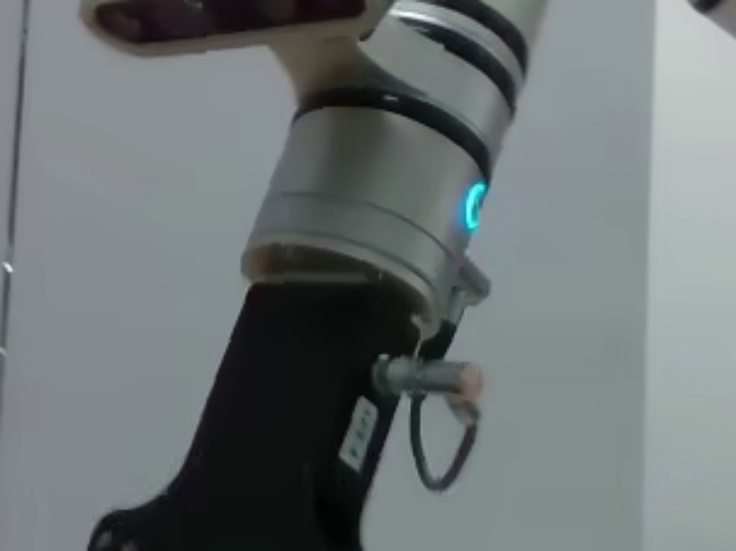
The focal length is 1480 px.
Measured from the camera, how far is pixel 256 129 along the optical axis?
3.039 feet

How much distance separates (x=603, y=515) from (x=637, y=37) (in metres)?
0.276

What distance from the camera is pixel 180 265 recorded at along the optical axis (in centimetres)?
92.1

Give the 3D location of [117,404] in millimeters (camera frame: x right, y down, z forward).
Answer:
(-156, 80, 914)

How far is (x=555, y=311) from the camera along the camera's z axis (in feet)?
2.879

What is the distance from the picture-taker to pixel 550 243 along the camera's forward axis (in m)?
0.884

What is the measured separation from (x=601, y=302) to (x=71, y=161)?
342mm

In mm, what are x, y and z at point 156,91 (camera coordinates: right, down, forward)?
(-134, -118, 942)

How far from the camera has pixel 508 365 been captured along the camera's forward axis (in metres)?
0.877

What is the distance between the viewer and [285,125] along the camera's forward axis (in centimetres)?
92.4

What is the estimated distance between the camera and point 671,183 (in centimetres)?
261.7

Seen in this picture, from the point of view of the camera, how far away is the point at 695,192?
2607 mm

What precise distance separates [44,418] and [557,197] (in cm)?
34.2

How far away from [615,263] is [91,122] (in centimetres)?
33.8

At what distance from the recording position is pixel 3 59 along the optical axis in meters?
0.946

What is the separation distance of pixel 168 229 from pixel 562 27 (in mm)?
263

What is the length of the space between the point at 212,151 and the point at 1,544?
0.283 m

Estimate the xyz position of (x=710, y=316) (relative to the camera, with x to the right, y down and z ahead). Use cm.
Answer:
(56.5, 7.3, 256.7)
